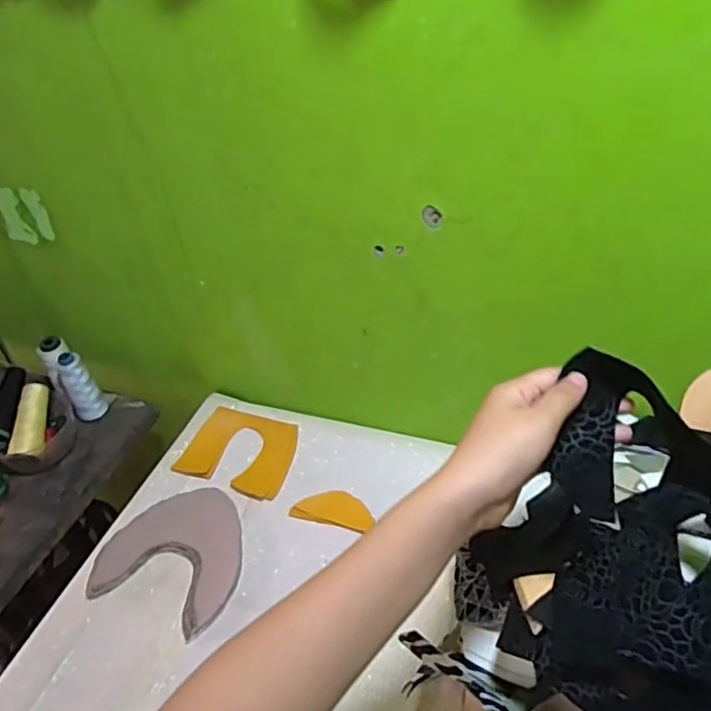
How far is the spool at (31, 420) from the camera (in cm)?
89.8
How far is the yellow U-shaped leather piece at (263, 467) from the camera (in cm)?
87.7
